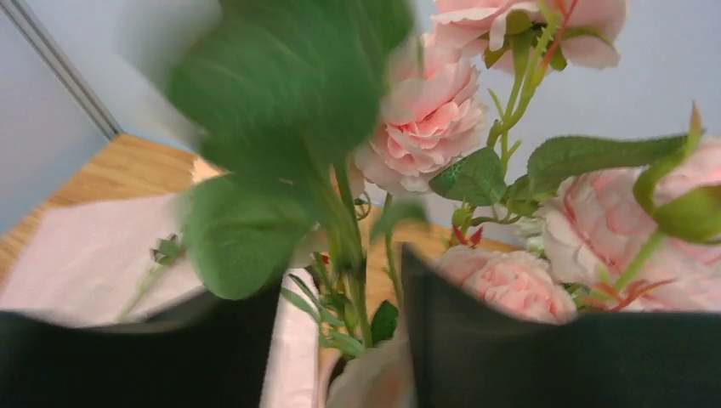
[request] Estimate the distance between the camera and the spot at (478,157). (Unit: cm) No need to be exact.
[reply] 15 centimeters or so.
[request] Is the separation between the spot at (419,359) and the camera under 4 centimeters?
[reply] no
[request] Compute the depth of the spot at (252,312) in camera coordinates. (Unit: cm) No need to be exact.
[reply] 9 centimeters.
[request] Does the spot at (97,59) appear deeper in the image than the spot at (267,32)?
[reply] yes
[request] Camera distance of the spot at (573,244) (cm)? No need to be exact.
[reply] 14 centimeters.
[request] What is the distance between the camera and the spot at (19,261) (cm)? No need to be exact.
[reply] I'd say 65 centimeters.
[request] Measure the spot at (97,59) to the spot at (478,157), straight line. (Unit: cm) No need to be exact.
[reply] About 80 centimeters apart.
